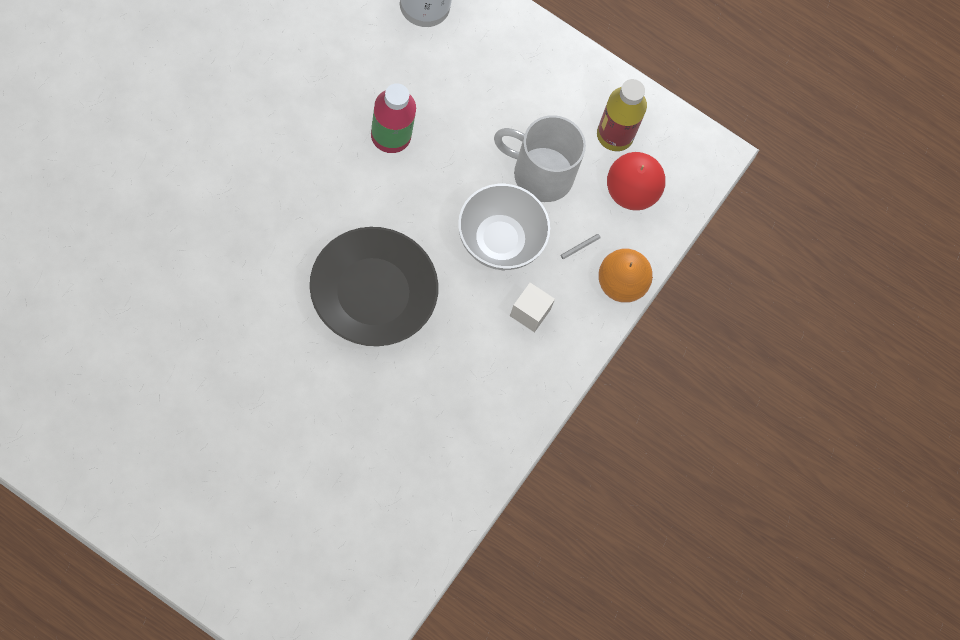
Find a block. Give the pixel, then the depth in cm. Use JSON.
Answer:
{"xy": [532, 307], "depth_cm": 229.8}

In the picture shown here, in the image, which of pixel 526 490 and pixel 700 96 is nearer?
pixel 526 490

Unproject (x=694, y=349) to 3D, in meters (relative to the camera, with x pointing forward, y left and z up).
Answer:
(3.375, -0.390, -0.054)

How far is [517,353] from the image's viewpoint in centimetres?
231.5

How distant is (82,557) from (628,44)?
4.645 feet

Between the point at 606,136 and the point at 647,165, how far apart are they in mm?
84

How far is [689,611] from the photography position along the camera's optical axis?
10.496 ft

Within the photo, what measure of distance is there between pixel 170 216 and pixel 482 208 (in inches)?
15.49

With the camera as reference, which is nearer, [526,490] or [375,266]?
[375,266]

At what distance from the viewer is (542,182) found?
234.2 cm

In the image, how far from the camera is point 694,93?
356.6cm

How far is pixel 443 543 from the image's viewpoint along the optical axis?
221.7cm

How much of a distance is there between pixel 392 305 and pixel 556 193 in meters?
0.259

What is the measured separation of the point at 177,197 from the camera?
7.672ft

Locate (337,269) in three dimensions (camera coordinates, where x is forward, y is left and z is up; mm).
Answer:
(2319, 178, 63)

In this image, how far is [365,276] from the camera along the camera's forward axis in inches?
91.51

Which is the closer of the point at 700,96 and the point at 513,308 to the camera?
the point at 513,308

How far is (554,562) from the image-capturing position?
10.509ft
